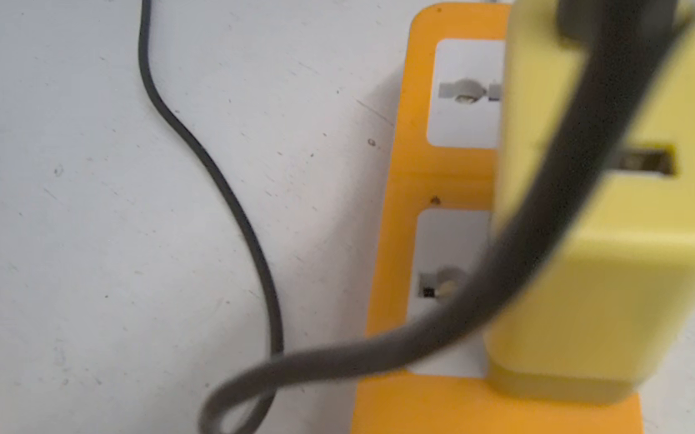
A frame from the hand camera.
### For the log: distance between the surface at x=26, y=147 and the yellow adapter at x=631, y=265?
Best guess: 17.7 centimeters.

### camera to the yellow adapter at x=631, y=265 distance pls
Maybe 6.1 centimeters.

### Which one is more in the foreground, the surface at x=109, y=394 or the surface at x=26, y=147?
I'd say the surface at x=109, y=394.

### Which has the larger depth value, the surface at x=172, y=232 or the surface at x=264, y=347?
I think the surface at x=172, y=232.

